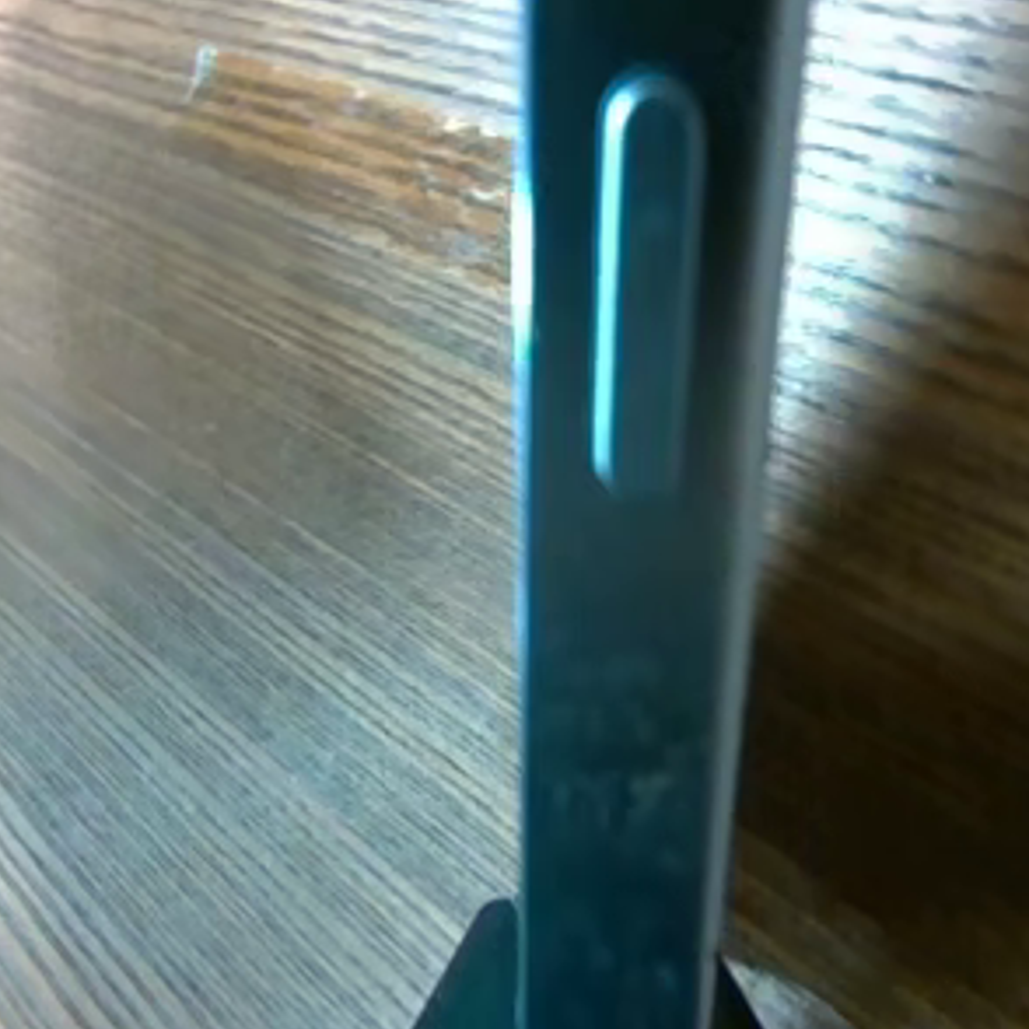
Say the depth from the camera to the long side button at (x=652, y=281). approximately 1.9 in
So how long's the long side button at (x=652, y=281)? approximately 0.7 in
